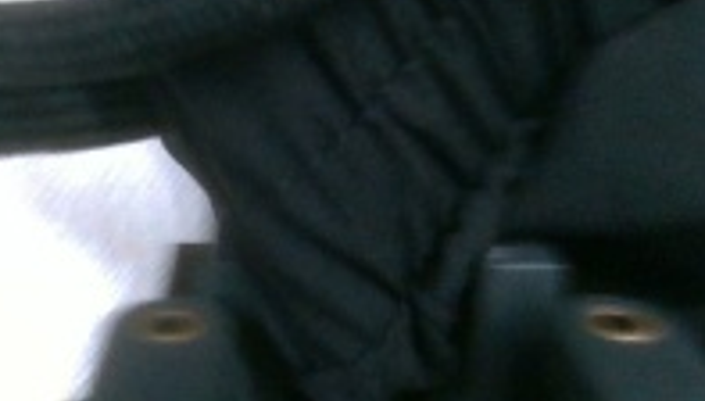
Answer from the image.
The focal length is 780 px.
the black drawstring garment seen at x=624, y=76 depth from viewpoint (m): 0.147
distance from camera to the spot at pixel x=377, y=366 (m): 0.090
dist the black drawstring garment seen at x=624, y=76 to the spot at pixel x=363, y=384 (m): 0.087
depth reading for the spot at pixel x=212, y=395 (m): 0.062
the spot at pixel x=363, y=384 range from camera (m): 0.090
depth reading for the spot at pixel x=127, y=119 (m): 0.099
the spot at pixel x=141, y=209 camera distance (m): 0.109
